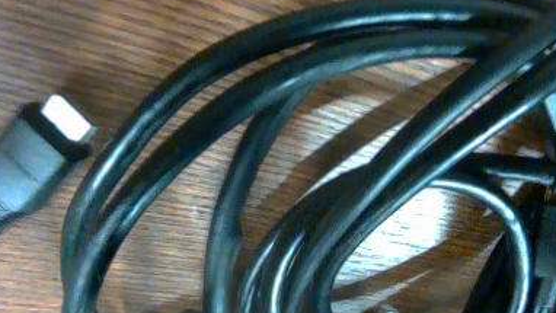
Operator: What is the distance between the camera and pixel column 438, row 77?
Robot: 4.6 in
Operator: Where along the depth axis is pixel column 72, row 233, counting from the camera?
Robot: 3.9 in
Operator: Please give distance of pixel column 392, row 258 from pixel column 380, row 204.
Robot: 2.1 in
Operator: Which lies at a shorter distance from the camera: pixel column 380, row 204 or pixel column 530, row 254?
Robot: pixel column 380, row 204
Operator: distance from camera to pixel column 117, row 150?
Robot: 3.6 in
